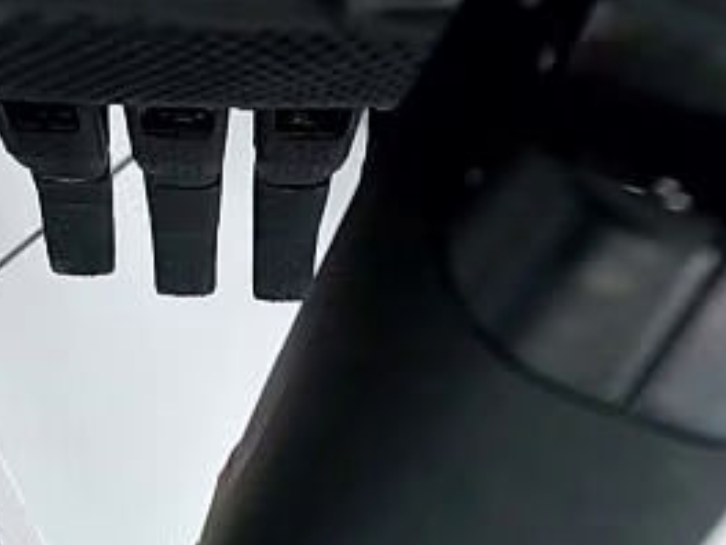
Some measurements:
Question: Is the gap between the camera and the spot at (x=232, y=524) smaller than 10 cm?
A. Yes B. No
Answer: A

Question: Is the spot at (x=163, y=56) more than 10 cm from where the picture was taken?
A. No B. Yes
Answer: A

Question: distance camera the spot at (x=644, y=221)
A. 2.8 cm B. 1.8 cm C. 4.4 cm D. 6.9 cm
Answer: C

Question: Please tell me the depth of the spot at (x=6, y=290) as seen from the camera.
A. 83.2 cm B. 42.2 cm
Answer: B

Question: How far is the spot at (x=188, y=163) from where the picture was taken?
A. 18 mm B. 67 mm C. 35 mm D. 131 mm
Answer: D

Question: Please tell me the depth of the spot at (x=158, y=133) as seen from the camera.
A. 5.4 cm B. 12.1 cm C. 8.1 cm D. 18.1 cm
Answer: B

